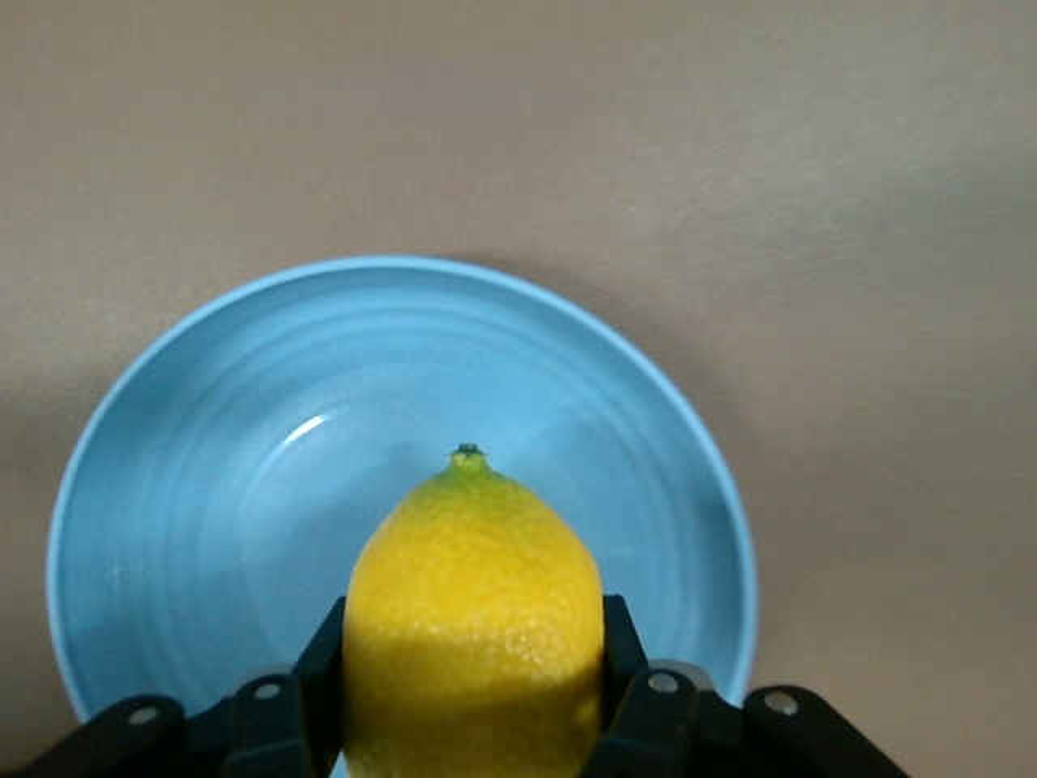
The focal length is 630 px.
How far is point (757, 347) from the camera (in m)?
0.19
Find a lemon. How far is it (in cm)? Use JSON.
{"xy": [473, 624], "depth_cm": 11.3}
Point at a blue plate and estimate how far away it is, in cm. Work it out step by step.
Position in the image: (238, 465)
Edge pixels: (60, 491), (729, 474)
Span in pixels = sqrt((729 - 60)^2 + (491 - 474)^2) = 669 px
Actual span ≈ 17.9 cm
Distance = focal length * actual span / span in pixels = 630 * 17.9 / 669 = 16.9 cm
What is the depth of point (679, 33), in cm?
17.3
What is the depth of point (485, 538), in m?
0.12
